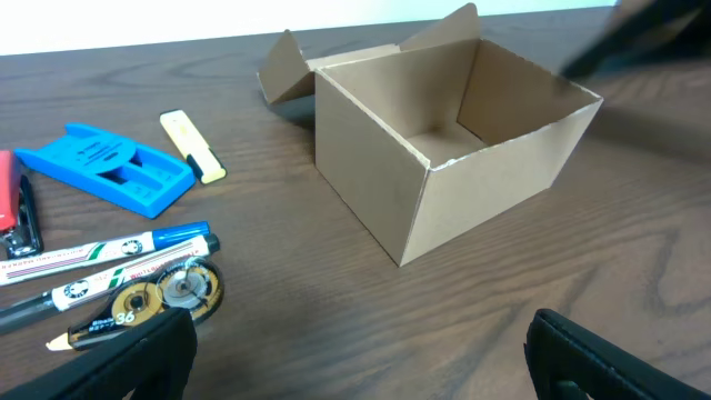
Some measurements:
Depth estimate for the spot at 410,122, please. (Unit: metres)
0.389 m
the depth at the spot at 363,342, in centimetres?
23.2 cm
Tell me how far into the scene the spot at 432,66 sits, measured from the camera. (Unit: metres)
0.356 m
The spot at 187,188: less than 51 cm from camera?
yep
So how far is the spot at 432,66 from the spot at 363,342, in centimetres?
26.6 cm
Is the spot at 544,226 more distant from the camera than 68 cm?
nope
